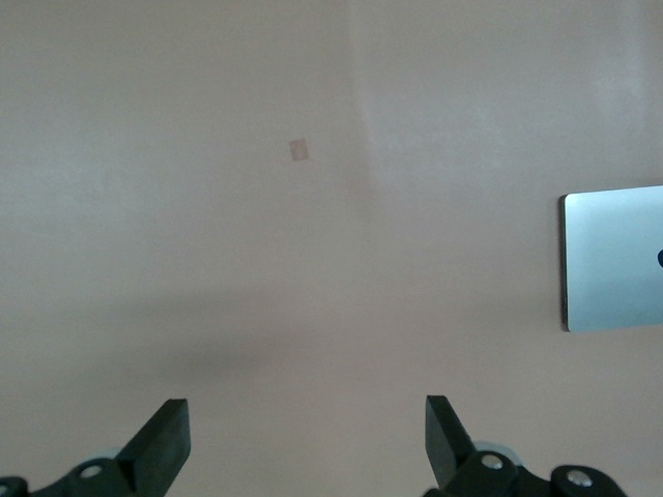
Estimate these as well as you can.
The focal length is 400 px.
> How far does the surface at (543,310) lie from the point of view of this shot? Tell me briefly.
Approximately 0.610 meters.
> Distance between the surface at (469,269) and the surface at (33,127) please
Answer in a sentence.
That's roughly 0.662 meters.
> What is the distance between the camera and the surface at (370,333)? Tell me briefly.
Roughly 0.609 meters.
